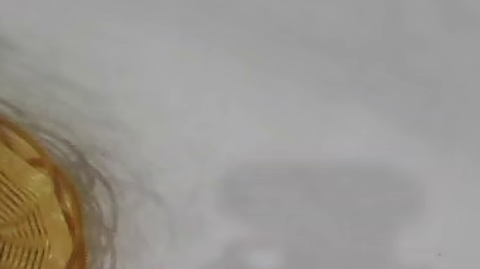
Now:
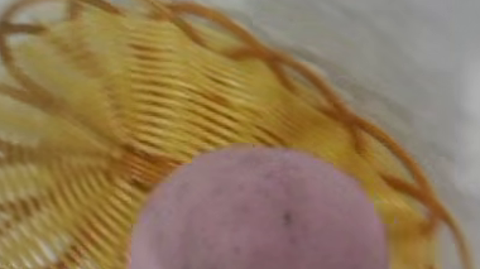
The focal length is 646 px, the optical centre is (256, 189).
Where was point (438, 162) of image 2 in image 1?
[126, 167]
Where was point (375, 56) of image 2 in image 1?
[68, 97]
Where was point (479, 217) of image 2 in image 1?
[163, 204]
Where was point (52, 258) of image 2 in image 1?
out of view
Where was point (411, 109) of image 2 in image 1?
[100, 131]
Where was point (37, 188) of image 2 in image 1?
out of view
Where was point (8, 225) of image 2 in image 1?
out of view
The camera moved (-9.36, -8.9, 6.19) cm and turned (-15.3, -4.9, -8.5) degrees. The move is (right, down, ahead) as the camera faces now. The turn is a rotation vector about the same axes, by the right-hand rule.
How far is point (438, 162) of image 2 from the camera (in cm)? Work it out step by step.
In image 1: (126, 167)
Lens distortion: small
Without the rotation = (126, 167) rotated by (15.3, 4.9, 8.5) degrees = (196, -26)
Parallax in x = 196 - 438 = -242 px
Pixels from centre = 196 - 256 = -60 px
Depth = (focal length * move right - pixels from centre * move ahead) / parallax = (646 * (-9.36) - (-60) * 6.19) / (-242) = (-6046.56 - (-371.4)) / (-242) = -5675.16 / (-242) = 23.5 cm
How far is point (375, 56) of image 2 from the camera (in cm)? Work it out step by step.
In image 1: (68, 97)
Lens distortion: small
Without the rotation = (68, 97) rotated by (15.3, 4.9, 8.5) degrees = (144, -111)
Parallax in x = 144 - 375 = -231 px
Pixels from centre = 144 - 256 = -112 px
Depth = (focal length * move right - pixels from centre * move ahead) / parallax = (646 * (-9.36) - (-112) * 6.19) / (-231) = (-6046.56 - (-693.28)) / (-231) = -5353.28 / (-231) = 23.2 cm
